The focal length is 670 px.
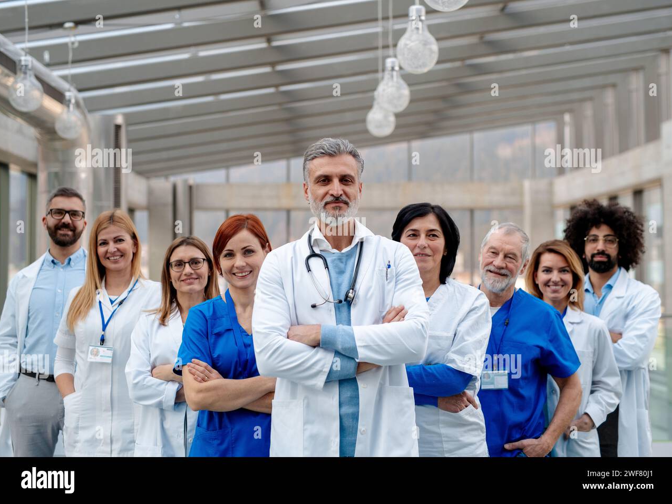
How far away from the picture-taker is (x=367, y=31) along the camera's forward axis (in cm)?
886

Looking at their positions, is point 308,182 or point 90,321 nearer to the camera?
point 308,182

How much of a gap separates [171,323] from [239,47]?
646 cm

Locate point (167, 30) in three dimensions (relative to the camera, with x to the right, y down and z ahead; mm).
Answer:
(-1981, -2605, 7871)

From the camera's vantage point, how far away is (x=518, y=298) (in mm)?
3018

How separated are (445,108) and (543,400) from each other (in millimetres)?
11174

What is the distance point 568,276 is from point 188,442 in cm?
209

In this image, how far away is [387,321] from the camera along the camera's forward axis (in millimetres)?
2412

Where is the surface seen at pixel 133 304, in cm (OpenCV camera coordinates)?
(-105, 27, 345)

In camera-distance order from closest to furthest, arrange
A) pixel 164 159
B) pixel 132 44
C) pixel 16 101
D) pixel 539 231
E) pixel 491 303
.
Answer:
pixel 491 303
pixel 16 101
pixel 132 44
pixel 164 159
pixel 539 231

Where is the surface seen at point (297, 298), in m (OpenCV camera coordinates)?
(-0.14, 0.17, 2.48)

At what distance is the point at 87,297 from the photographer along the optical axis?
3440mm

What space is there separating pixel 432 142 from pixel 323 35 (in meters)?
8.53

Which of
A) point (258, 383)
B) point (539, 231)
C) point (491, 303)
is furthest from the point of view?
point (539, 231)

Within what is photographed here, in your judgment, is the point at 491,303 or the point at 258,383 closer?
the point at 258,383

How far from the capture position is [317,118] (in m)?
12.6

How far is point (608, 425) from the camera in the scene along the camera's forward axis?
374 centimetres

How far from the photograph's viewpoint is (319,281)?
2.48 metres

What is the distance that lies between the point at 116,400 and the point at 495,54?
27.3ft

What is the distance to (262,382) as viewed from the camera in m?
2.56

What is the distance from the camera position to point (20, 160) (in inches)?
356

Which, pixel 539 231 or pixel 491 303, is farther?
pixel 539 231
